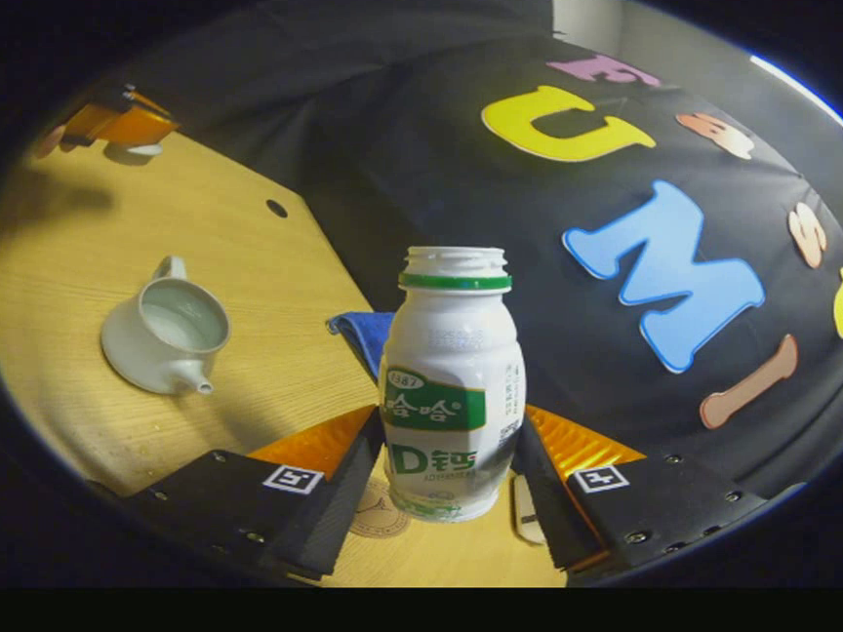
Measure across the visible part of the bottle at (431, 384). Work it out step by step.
Actual span ≈ 5.6 cm
Edge pixels: (379, 384), (524, 384)
Span in the image = 524 − 379 = 145 px
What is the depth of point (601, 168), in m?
0.481
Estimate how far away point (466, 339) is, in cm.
10.7
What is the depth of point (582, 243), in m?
0.482
